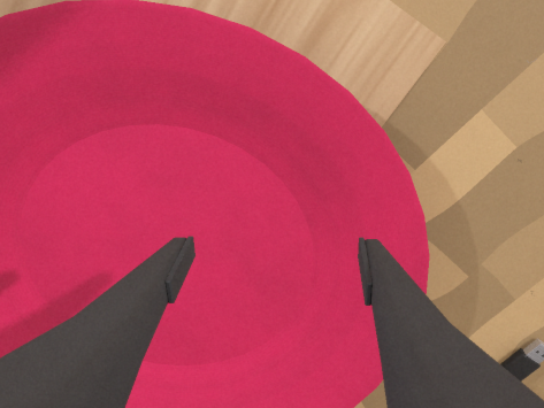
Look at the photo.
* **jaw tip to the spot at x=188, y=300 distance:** 15.3 cm
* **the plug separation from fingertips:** 22.5 cm
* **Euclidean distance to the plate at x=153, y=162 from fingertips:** 11.9 cm
